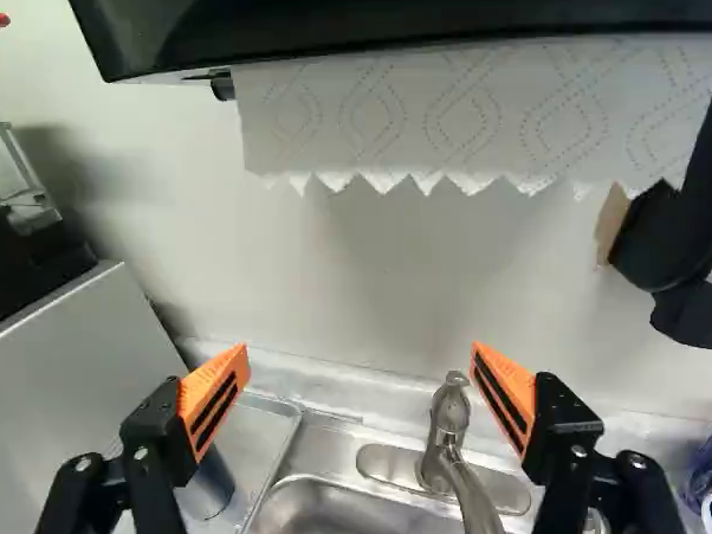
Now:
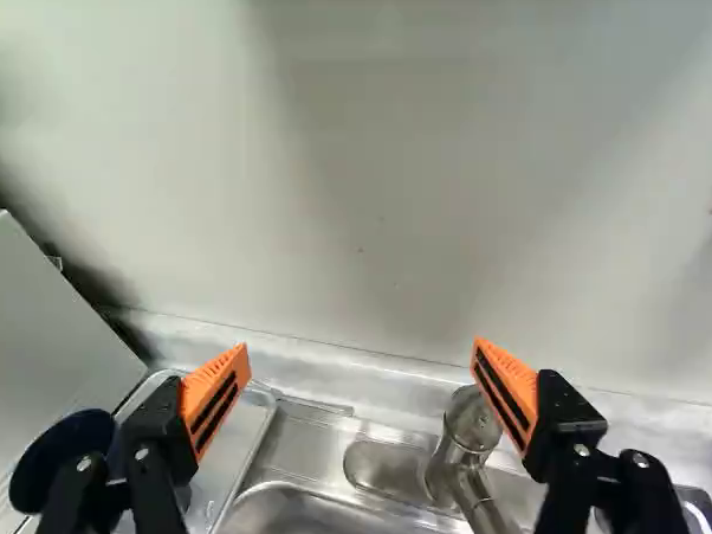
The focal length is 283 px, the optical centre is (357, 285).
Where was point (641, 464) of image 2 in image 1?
on the gripper
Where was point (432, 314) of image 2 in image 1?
[423, 338]
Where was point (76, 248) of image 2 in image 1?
[151, 288]
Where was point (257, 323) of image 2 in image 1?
[288, 348]
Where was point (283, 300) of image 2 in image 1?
[311, 328]
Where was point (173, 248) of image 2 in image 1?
[232, 289]
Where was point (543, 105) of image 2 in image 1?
[478, 211]
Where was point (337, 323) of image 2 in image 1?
[352, 347]
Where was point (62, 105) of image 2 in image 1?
[172, 195]
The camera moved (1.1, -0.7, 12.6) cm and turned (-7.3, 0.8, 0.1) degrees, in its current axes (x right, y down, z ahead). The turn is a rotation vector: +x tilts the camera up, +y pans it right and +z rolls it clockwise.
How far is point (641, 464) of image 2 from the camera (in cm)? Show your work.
Match in image 1: it moves with the camera, so can't triangulate
Estimated depth ≈ 9.6 cm
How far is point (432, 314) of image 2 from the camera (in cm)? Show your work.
Match in image 1: (423, 338)
Lens distortion: small
With the camera's turn undone = (423, 338) rotated by (7.3, -0.8, -0.1) degrees = (418, 301)
Shift in x = 418 - 432 = -14 px
Pixels from centre = 418 - 357 = 61 px
Depth = (focal length · move right - pixels from centre · move ahead) / shift = (283 · 1.1 - 61 · 12.6) / (-14) = (311.3 - 768.6) / (-14) = -457.3 / (-14) = 32.7 cm
